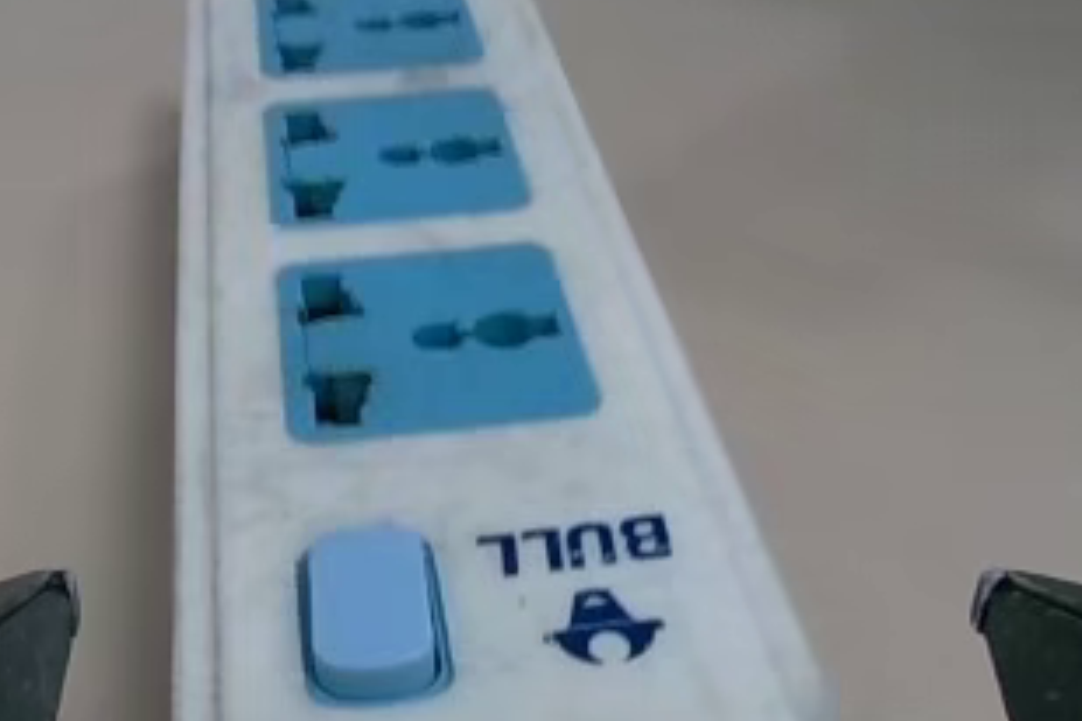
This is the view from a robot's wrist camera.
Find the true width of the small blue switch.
Width-wise, the small blue switch comes in at 1.2 centimetres.
